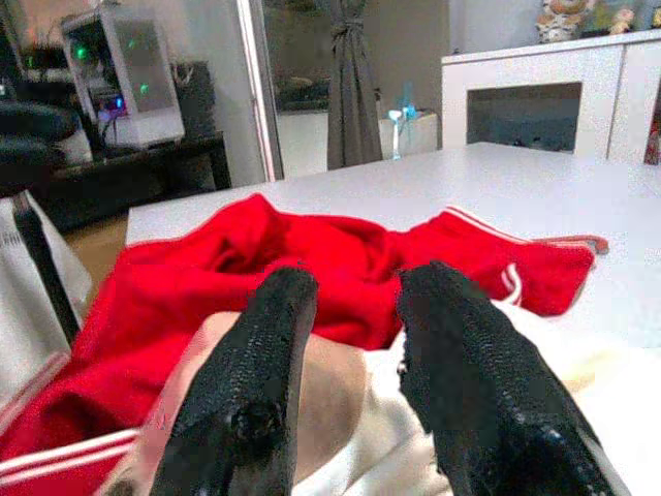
Q: Depth-wise, the spot at [506, 54] or the red cloth located at [310, 248]: which comes first?
A: red cloth located at [310, 248]
Q: Check whether the distance from the camera to the spot at [49, 464] exceeds 350 millimetres.
A: no
Q: Distance from camera to the spot at [593, 384]: does it exceed 83 millimetres?
A: yes
Q: Please tell me the depth of the spot at [476, 118] as seen from the camera. Measure in mm.
A: 1036
Q: I need to know which of the spot at [498, 256] and the spot at [631, 41] is farther from the camera.
A: spot at [631, 41]
Q: Please give distance of the red cloth located at [310, 248] from the spot at [593, 384]. Measure in mm.
A: 226
Q: How far is the spot at [647, 236] from where the picture was taken? Measure in mm.
A: 344
